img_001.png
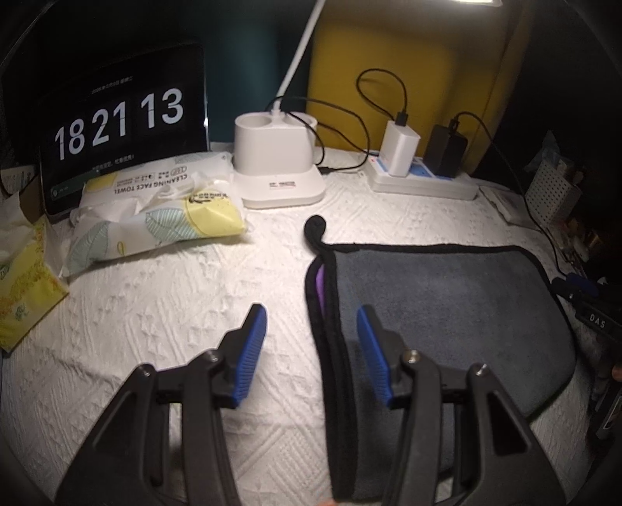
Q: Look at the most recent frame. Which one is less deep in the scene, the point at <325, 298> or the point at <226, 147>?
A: point at <325, 298>
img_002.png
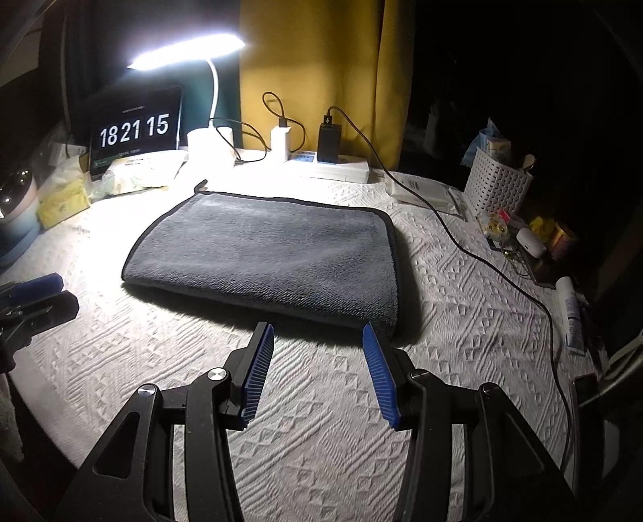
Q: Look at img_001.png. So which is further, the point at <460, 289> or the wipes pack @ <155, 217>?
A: point at <460, 289>
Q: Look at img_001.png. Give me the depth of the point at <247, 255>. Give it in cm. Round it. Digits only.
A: 19
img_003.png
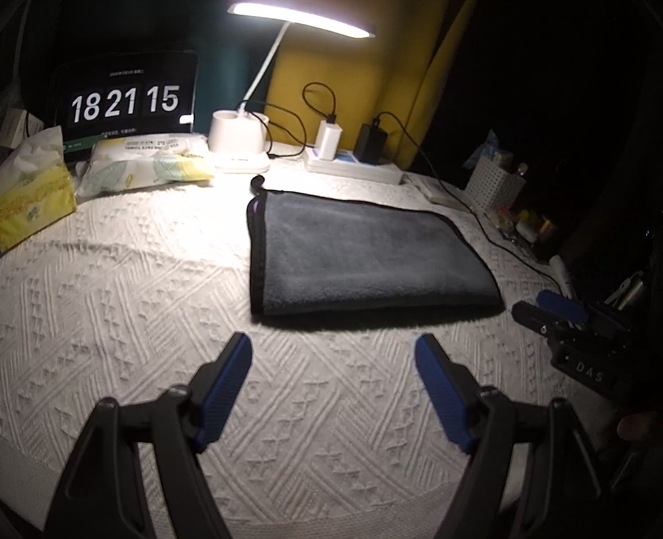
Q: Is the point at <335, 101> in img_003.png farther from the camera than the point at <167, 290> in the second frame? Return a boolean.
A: true
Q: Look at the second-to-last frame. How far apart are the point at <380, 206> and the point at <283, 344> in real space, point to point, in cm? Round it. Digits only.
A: 26
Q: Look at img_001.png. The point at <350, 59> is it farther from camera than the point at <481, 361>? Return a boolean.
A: true
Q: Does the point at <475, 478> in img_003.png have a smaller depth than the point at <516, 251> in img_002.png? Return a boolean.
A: true
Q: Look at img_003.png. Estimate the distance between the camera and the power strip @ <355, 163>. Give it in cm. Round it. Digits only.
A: 45
